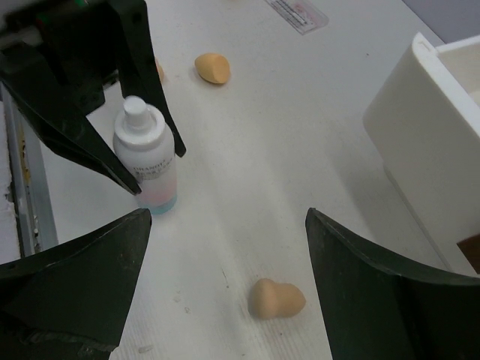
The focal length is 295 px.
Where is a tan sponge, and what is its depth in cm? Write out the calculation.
Location: (277, 298)
Edges: (277, 282), (277, 317)
Span in the image = 317 − 282 = 35 px
Actual span ≈ 3.3 cm
Distance = focal length × actual span / span in the image = 295 × 3.3 / 35 = 27.8 cm
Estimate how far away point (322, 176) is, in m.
0.391
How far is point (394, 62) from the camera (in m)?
0.507
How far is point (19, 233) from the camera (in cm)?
32.1
